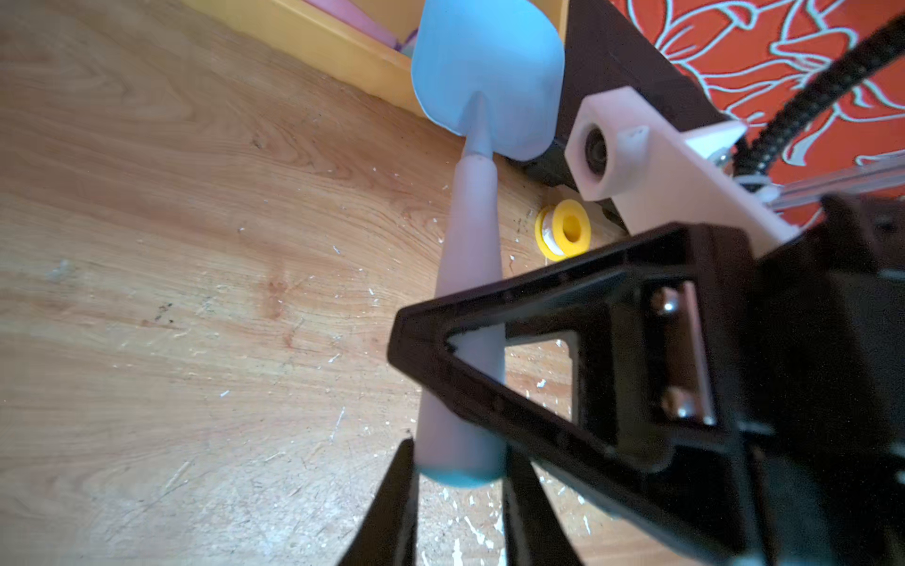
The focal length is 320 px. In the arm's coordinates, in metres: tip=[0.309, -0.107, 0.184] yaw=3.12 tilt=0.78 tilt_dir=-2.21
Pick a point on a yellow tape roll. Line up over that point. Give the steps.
Yellow tape roll: pixel (563, 230)
Where the gripper would land: (458, 453)
Offset right in the image ~ 0.215 m
Offset up in the image ~ 0.128 m
Image right, in the arm's axes = (cos(yaw), sin(yaw)) = (cos(3.12), sin(3.12)) = (-1.000, 0.022)
Image up, in the arm's axes = (-sin(yaw), cos(yaw)) = (-0.022, -1.000)
Move = offset right * image right + offset up * image up = 0.215 * (-1.000, 0.022) + 0.128 * (-0.022, -1.000) = (-0.218, -0.123) m
Goal = tip + move = (0.309, -0.107) + (-0.218, -0.123) = (0.091, -0.230) m
Distance to move = sqrt((-0.218)**2 + (-0.123)**2) = 0.250 m
Lined up already (within 0.02 m)? 0.250 >= 0.02, so no
